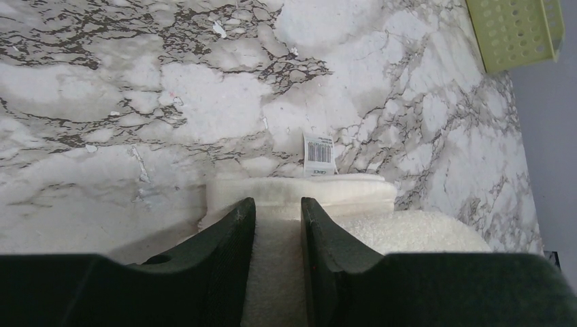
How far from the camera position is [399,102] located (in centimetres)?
28.3

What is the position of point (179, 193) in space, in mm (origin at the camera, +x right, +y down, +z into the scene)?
(-53, 13, 139)

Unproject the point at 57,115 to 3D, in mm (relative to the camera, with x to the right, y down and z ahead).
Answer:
(-90, -20, 113)

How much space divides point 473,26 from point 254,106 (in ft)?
1.51

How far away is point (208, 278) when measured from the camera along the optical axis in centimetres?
6.7

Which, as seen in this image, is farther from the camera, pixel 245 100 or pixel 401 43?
pixel 401 43

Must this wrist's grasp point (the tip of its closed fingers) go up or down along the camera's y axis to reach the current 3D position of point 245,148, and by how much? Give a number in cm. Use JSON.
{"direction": "up", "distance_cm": 2.9}

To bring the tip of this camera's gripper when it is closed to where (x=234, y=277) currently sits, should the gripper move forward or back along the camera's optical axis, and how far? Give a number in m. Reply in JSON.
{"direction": "back", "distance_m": 0.054}

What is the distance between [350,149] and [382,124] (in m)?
0.05

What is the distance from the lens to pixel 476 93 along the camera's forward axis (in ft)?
1.43

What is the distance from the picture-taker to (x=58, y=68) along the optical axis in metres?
0.11

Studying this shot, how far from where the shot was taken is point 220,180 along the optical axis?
149 mm

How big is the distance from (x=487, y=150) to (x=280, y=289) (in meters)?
0.44

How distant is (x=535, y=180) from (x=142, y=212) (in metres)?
0.75

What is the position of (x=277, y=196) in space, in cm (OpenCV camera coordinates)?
(-0.7, 1.5, 15.6)

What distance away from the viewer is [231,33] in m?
0.17

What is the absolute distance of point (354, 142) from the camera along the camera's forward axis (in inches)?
9.08

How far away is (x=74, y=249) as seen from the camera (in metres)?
0.11

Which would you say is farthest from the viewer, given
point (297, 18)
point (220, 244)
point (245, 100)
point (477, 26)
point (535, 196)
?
point (535, 196)

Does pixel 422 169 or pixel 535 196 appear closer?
pixel 422 169

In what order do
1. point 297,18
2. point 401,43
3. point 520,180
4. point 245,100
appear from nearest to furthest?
point 245,100, point 297,18, point 401,43, point 520,180

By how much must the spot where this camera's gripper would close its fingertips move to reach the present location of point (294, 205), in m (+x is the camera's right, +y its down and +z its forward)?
(0.009, 0.002, 0.011)

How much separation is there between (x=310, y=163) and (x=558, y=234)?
0.70 meters

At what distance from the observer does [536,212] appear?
24.46 inches

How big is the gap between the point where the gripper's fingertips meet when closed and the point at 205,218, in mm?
36

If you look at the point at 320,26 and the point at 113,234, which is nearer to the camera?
the point at 113,234

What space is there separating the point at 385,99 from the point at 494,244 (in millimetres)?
304
